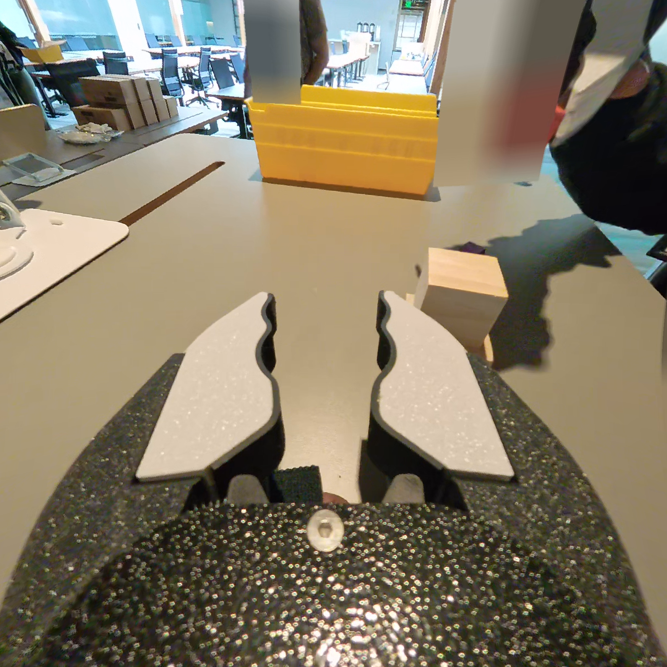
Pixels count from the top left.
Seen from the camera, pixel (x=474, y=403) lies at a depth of 7.9 centimeters.
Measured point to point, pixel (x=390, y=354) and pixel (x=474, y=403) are 2.8 centimeters apart.
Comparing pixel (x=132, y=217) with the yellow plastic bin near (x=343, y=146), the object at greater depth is the yellow plastic bin near (x=343, y=146).
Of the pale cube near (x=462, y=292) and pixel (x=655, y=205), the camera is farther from pixel (x=655, y=205).
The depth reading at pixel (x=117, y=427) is 7.0 centimeters.
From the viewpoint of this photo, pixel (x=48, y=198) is 39.3 centimeters away.
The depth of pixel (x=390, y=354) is 9.8 centimeters.
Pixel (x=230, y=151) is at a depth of 58.0 centimeters.
